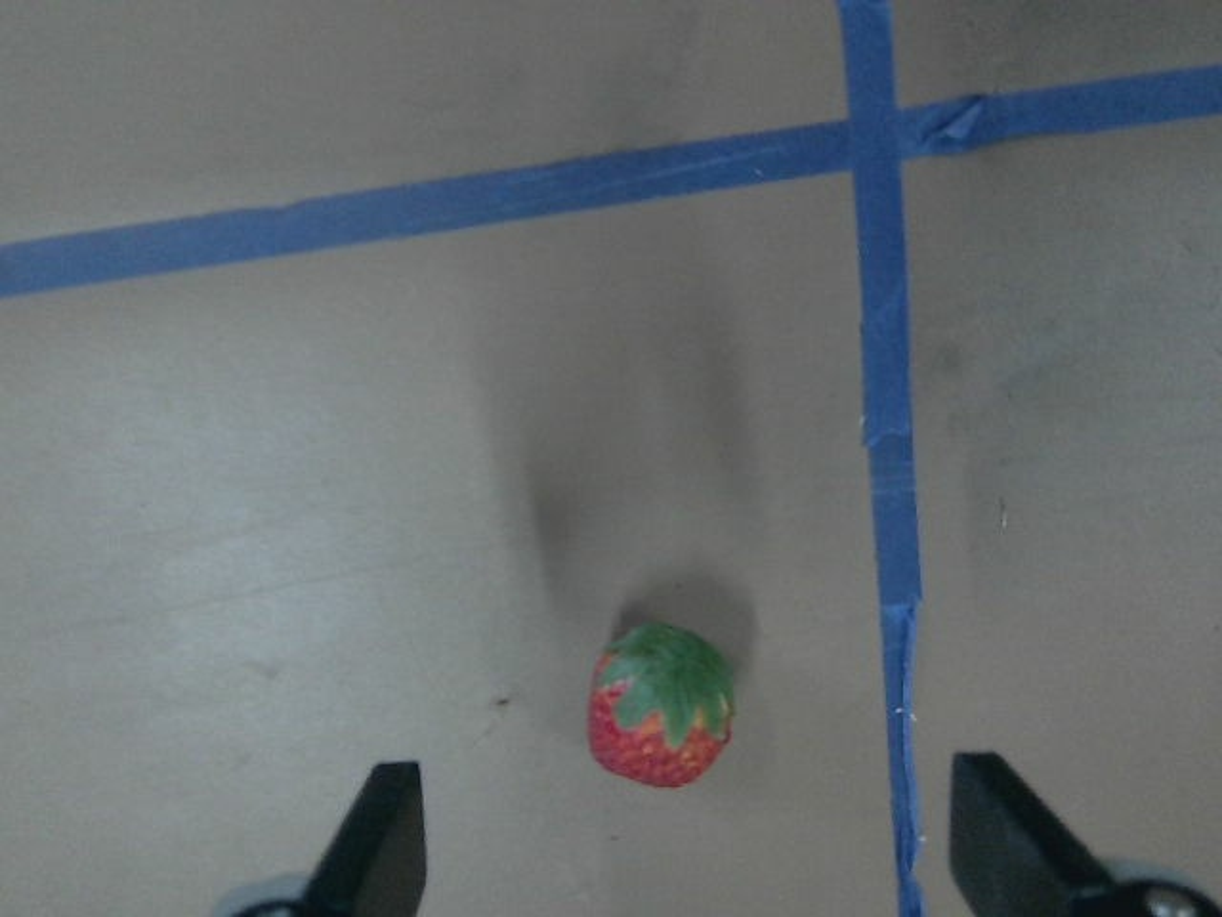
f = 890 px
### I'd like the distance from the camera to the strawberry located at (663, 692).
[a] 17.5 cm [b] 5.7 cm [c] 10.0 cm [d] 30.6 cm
a

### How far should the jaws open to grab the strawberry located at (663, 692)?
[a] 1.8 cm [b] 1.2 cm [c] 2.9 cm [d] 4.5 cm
c

